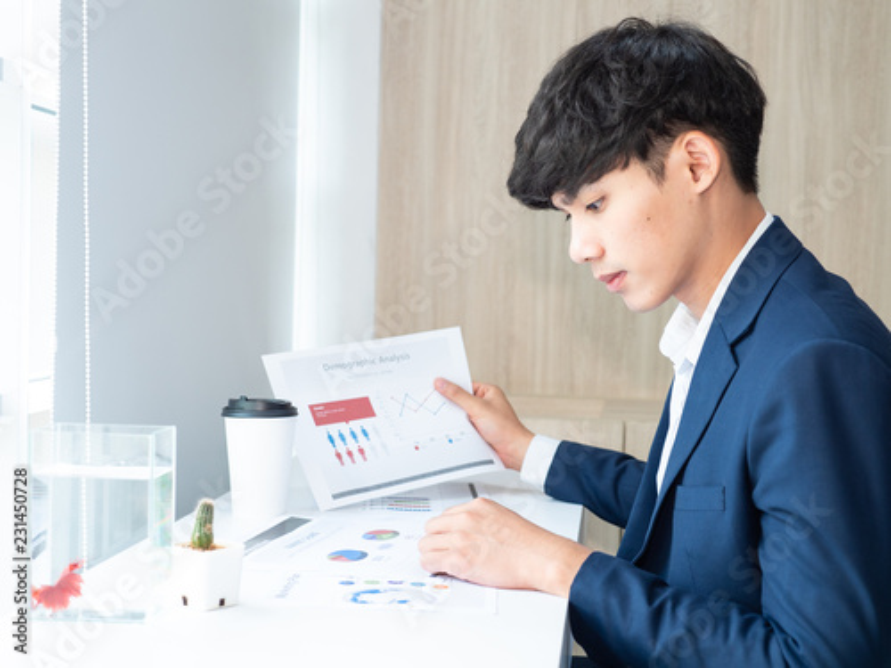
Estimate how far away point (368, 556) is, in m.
1.086
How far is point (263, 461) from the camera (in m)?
1.367
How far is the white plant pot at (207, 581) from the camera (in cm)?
93.3
